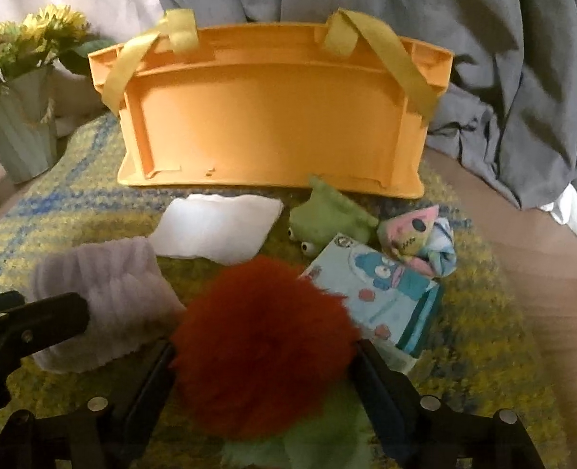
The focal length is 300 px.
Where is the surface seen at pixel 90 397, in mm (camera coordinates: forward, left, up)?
(106, 99, -80)

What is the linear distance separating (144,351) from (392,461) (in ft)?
0.437

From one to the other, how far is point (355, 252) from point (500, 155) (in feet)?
1.050

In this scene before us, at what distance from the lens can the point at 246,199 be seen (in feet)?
0.729

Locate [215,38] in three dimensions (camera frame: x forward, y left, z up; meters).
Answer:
(0.167, 0.046, 0.137)

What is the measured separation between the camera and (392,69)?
16.7 cm

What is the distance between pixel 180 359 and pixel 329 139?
196 mm

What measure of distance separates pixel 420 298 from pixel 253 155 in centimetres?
17.3

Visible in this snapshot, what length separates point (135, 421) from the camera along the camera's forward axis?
57 millimetres

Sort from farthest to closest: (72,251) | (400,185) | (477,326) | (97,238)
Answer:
1. (400,185)
2. (97,238)
3. (477,326)
4. (72,251)

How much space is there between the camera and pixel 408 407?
0.206 ft

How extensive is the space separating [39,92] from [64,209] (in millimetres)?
213

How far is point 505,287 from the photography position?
6.93 inches

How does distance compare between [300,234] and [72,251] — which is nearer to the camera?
[72,251]

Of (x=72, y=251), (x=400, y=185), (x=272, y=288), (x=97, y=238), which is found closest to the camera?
(x=272, y=288)

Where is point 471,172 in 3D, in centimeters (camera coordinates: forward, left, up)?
(34.1, -25.0, 9.0)

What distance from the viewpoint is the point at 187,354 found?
86mm

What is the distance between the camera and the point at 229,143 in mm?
234

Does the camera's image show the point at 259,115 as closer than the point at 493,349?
No

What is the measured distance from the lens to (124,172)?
243mm

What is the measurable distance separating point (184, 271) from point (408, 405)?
0.151m

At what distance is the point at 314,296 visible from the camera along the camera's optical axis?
9.6 cm

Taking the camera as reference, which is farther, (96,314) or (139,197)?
(139,197)
